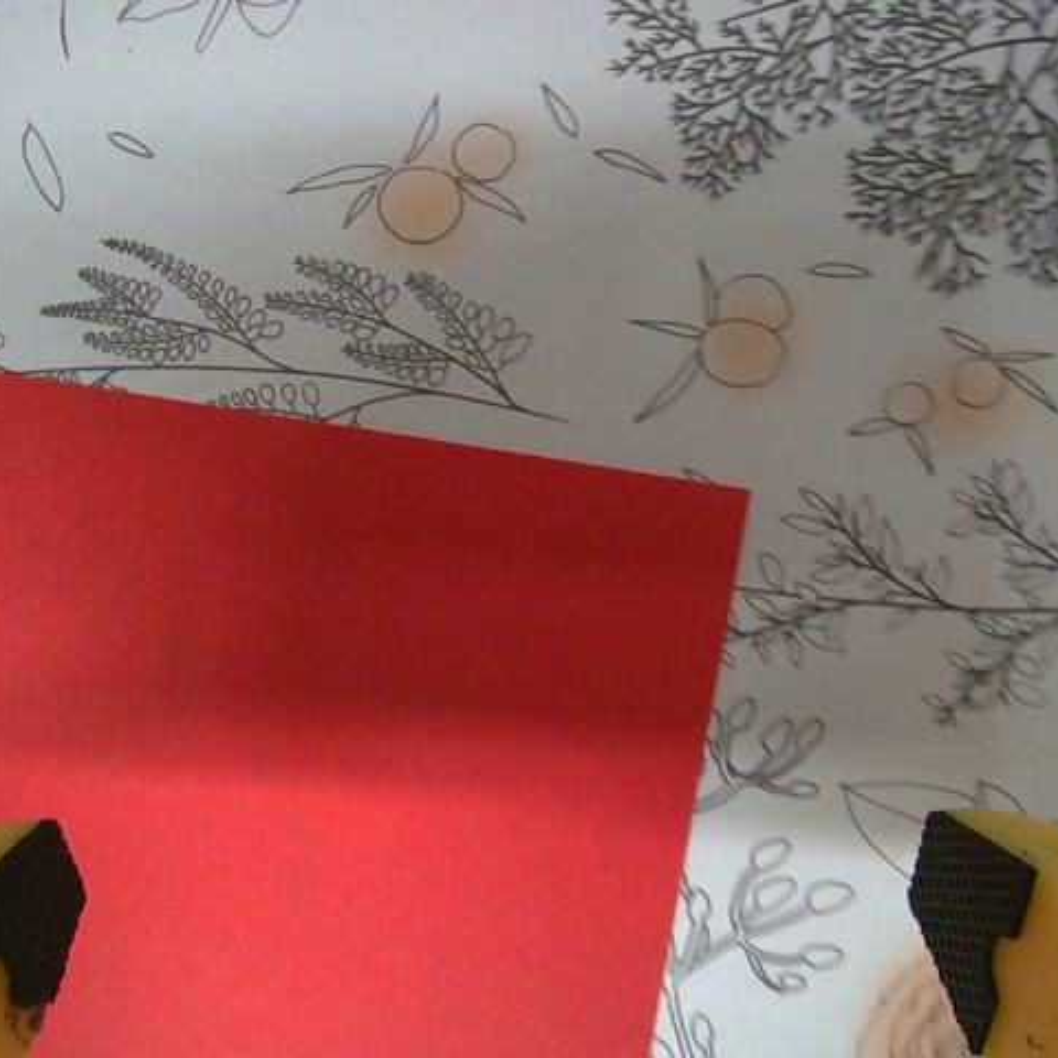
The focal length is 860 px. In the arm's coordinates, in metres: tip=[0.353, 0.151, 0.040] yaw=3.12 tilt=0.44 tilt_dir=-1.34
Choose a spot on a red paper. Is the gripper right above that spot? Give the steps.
Red paper: pixel (351, 699)
Spot straight below the gripper: (518, 781)
Gap right in the image ≈ -0.024 m
Gap up in the image ≈ 0.011 m
Image right, in the arm's axes = (cos(yaw), sin(yaw)) = (cos(3.12), sin(3.12)) = (-1.000, 0.022)
Image up, in the arm's axes = (-sin(yaw), cos(yaw)) = (-0.022, -1.000)
Move = gap right · image right + gap up · image up = -0.024 · (-1.000, 0.022) + 0.011 · (-0.022, -1.000) = (0.024, -0.012) m
Target = tip + move = (0.353, 0.151) + (0.024, -0.012) = (0.377, 0.139) m
Distance to move = √(0.024² + (-0.012)²) = 0.027 m
Lined up (within 0.02 m)? 0.027 ≥ 0.02, so no
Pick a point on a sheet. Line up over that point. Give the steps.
Sheet: pixel (829, 254)
Spot straight below the gripper: (518, 781)
Gap right in the image ≈ 0.042 m
Gap up in the image ≈ 0.070 m
Image right, in the arm's axes = (cos(yaw), sin(yaw)) = (cos(3.12), sin(3.12)) = (-1.000, 0.022)
Image up, in the arm's axes = (-sin(yaw), cos(yaw)) = (-0.022, -1.000)
Move = gap right · image right + gap up · image up = 0.042 · (-1.000, 0.022) + 0.070 · (-0.022, -1.000) = (-0.044, -0.069) m
Target = tip + move = (0.353, 0.151) + (-0.044, -0.069) = (0.309, 0.082) m
Distance to move = √((-0.044)² + (-0.069)²) = 0.082 m
Already lined up (within 0.02 m)? 0.082 ≥ 0.02, so no
